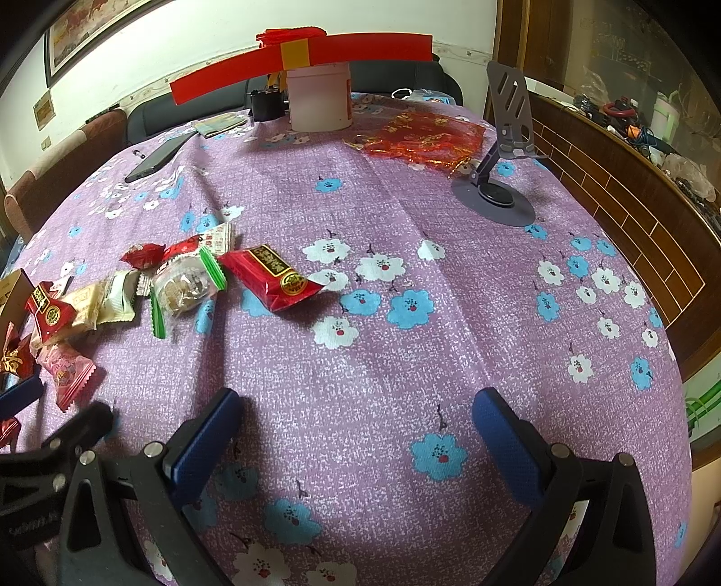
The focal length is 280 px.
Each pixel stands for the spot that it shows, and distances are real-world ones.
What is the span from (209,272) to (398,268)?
10.8 centimetres

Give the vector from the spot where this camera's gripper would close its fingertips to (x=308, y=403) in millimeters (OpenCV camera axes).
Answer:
(-21, 3, -16)

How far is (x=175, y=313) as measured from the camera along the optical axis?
128 mm

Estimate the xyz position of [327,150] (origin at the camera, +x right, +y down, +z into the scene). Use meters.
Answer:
(-0.029, -0.169, 0.256)

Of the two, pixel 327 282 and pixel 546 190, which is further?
pixel 546 190

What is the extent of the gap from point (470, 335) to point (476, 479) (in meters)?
0.071

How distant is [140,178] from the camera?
292mm

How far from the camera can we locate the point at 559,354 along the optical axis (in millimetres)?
123

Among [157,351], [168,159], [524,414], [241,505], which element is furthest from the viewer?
[168,159]

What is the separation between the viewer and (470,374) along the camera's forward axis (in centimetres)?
11.9

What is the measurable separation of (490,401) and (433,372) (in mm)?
33

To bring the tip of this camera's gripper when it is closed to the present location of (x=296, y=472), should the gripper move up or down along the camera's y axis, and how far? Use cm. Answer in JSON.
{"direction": "down", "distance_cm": 2.7}

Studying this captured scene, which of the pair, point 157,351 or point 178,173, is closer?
point 157,351

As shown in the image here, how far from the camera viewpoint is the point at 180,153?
0.904ft

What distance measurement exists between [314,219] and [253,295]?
7.4 centimetres

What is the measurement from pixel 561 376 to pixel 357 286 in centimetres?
12.5

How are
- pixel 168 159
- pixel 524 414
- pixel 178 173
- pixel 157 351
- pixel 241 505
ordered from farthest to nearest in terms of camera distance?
1. pixel 168 159
2. pixel 178 173
3. pixel 157 351
4. pixel 524 414
5. pixel 241 505

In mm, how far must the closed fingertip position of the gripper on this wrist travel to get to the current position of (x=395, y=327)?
35

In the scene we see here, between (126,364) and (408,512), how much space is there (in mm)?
165

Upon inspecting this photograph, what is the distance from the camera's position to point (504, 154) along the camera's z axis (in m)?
0.163

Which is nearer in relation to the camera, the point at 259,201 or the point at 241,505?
the point at 241,505

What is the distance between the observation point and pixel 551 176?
0.234 metres

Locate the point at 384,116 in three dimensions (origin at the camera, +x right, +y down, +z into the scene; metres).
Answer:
(0.044, -0.294, 0.342)

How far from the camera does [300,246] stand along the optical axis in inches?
6.77

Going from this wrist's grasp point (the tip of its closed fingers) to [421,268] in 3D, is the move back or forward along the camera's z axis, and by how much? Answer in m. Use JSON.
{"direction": "forward", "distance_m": 0.029}

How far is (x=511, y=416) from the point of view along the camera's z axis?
0.081 meters

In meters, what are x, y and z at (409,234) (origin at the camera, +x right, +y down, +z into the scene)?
(0.036, -0.051, 0.176)
